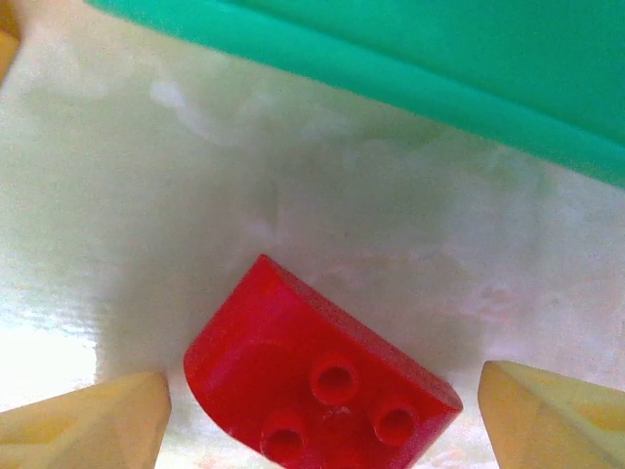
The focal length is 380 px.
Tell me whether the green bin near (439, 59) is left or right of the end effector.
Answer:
right
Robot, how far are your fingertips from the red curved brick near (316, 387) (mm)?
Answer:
20 mm
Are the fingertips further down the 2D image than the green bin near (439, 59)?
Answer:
yes
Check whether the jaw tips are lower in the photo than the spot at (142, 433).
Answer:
no
